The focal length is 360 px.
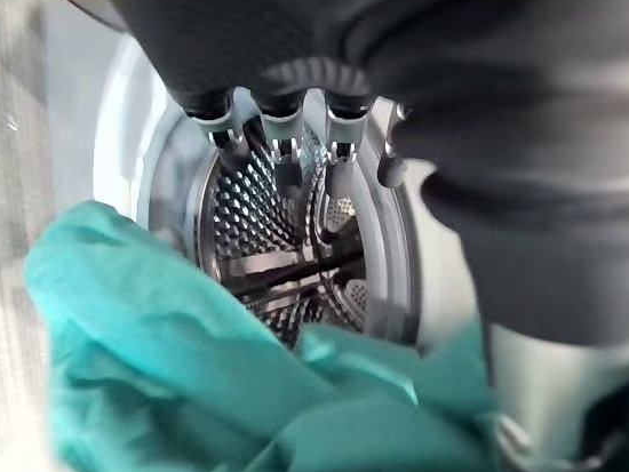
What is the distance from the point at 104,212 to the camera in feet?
0.588

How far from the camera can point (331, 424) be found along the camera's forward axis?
112 millimetres

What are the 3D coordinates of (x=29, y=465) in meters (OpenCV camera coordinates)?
(-0.480, 0.387, 0.600)

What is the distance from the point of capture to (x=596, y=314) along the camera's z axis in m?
0.059

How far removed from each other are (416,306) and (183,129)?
0.276 m

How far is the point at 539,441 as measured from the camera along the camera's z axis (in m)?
0.078

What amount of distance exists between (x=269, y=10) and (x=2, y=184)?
0.589 metres

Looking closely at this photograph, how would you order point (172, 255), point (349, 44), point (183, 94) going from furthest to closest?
1. point (172, 255)
2. point (183, 94)
3. point (349, 44)

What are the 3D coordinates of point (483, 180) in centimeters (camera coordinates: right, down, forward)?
(2.8, -0.9, 6.0)

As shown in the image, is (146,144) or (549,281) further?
(146,144)

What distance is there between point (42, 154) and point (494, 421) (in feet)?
1.845

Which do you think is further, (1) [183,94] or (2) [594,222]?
(1) [183,94]

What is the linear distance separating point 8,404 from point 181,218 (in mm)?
449

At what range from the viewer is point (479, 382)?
0.370 ft

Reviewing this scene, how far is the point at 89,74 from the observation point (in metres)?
0.368

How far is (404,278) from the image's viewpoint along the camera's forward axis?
0.219m

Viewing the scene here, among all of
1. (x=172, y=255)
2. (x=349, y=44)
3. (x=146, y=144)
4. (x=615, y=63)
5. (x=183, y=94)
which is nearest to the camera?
(x=615, y=63)

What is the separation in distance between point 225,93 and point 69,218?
119mm

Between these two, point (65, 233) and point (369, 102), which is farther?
point (65, 233)

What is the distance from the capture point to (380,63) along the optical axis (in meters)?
0.066

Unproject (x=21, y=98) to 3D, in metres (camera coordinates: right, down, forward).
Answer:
(-0.382, -0.179, 0.476)

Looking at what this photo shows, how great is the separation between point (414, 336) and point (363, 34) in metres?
0.193

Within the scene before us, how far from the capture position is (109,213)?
0.181m
